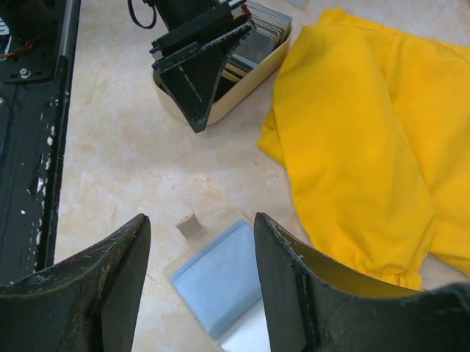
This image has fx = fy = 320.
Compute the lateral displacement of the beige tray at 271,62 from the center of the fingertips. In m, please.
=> Approximately 0.077 meters to the right.
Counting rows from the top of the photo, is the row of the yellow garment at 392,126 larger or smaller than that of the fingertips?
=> The row number is smaller for the yellow garment at 392,126.
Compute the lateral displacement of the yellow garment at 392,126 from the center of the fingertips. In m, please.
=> Approximately 0.178 meters to the right.
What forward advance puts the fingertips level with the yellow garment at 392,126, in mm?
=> 151 millimeters forward.
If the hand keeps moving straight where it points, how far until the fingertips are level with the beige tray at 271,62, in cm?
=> 26.9 centimeters forward.
